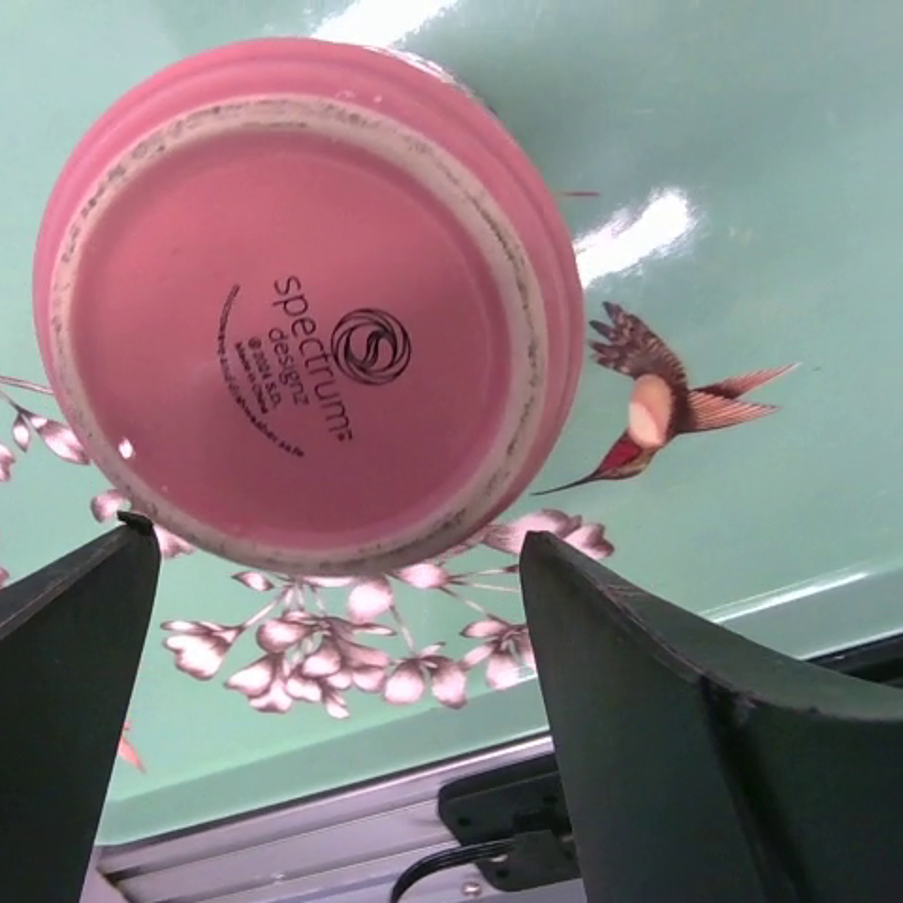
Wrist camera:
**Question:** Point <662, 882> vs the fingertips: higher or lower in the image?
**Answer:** lower

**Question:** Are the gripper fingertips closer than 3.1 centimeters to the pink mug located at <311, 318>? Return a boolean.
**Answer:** false

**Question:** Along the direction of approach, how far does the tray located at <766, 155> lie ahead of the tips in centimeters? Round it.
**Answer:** 10

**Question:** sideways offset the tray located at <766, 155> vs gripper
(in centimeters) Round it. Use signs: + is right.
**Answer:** 11

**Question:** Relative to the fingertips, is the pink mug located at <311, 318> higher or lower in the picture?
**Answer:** higher

